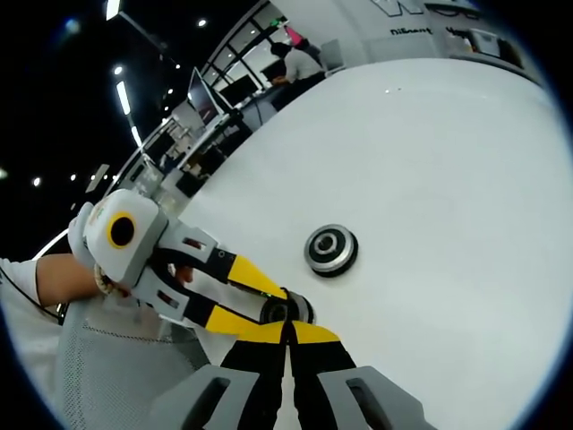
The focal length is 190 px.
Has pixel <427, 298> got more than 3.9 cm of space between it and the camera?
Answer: Yes
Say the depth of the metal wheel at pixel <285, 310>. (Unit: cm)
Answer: Estimated at 13.1 cm.
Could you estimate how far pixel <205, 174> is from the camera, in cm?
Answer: Pixel <205, 174> sits about 358.9 cm away.
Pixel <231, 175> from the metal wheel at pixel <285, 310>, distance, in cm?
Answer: They're about 39.5 cm apart.
